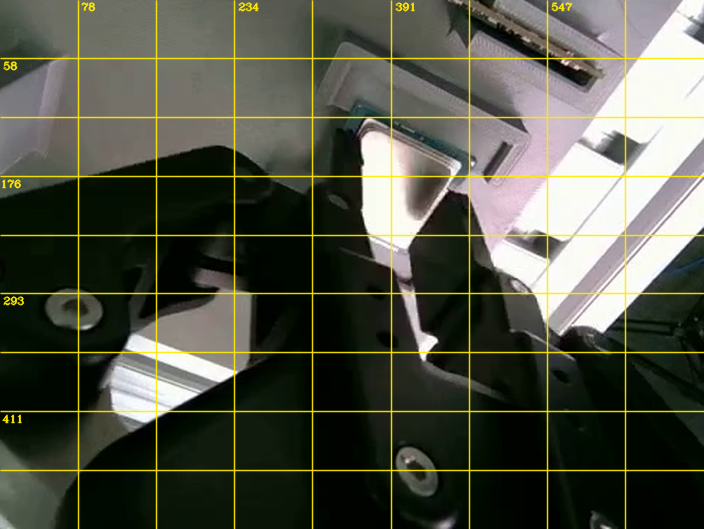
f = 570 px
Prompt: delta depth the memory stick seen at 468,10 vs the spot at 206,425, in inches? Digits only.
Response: 2.3

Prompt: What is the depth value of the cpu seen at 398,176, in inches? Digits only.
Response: 6.2

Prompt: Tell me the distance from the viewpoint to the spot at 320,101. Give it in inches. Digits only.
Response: 6.3

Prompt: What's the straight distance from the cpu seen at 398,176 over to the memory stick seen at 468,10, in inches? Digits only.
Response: 1.9

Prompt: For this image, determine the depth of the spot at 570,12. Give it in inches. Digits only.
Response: 5.7

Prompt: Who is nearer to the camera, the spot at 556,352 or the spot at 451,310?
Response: spot at 556,352

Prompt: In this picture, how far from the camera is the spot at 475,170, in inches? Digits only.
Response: 6.4

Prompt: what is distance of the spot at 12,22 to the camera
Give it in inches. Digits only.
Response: 5.9

